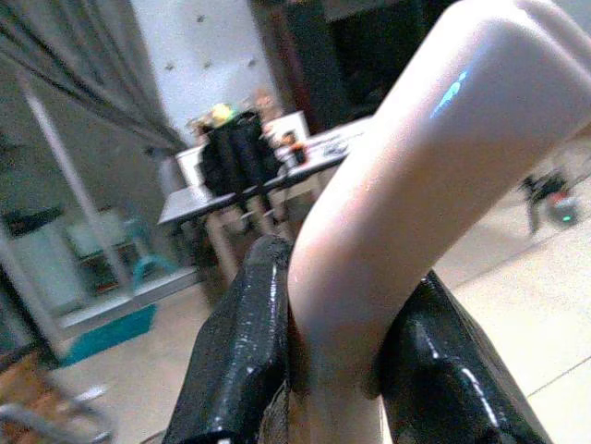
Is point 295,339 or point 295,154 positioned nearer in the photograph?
point 295,339

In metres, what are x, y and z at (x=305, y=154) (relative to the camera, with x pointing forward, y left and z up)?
(1.261, -0.037, 0.207)

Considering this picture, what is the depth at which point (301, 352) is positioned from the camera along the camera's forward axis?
6.8cm

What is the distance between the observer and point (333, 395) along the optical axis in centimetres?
7.1

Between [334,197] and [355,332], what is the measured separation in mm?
23

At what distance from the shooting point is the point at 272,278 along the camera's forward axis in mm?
69

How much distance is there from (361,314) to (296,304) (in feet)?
0.038

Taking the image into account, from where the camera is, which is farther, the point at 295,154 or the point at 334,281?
the point at 295,154

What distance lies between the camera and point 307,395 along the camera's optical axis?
0.072m

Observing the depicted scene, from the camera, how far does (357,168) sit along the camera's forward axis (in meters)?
0.060

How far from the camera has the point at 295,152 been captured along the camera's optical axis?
125.6 centimetres

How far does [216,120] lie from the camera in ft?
3.474

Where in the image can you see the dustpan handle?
(406,176)

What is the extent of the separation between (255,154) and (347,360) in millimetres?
1065

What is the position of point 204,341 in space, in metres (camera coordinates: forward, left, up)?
(0.060, 0.014, -0.020)

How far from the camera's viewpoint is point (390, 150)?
0.189 feet

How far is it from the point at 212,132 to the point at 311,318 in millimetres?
1071
